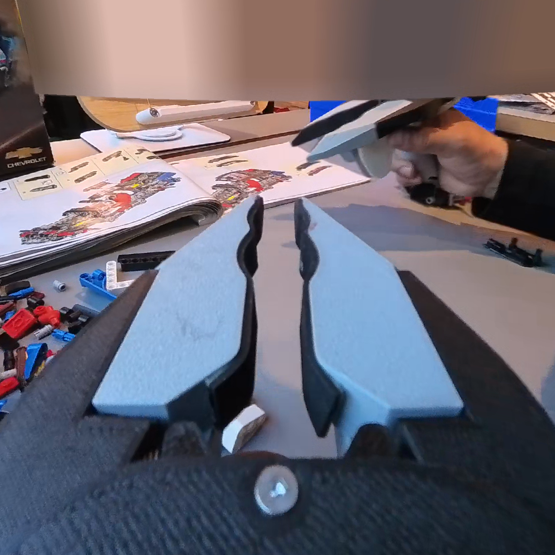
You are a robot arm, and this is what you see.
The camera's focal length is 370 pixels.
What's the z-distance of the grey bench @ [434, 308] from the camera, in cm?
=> 8.5 centimetres.
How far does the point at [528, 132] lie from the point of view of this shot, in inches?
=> 25.8 inches.
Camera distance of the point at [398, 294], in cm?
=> 8.8 centimetres.
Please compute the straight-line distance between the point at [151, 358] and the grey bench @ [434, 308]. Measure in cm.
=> 6.2 centimetres.
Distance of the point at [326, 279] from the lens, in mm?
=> 93 millimetres.
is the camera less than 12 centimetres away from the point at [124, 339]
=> Yep.
